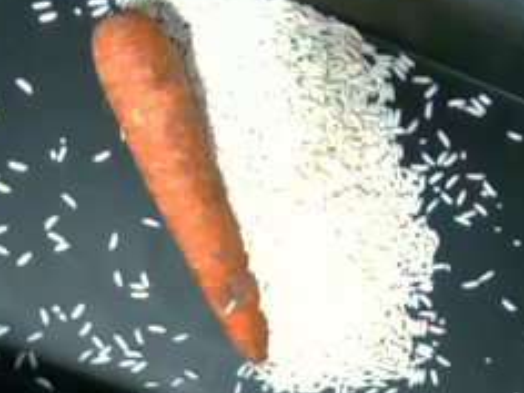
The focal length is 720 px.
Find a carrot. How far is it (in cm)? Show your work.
Position in the image: (136, 58)
Endpoints: (118, 16), (256, 360)
Size in pixels = √((256 - 118)² + (360 - 16)²) = 371 px
Physical size ≈ 12.8 cm
Depth = focal length × physical size / size in pixels = 720 × 12.8 / 371 = 24.8 cm
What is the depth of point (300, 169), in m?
0.268
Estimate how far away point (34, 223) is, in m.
0.265
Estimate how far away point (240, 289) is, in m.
0.260
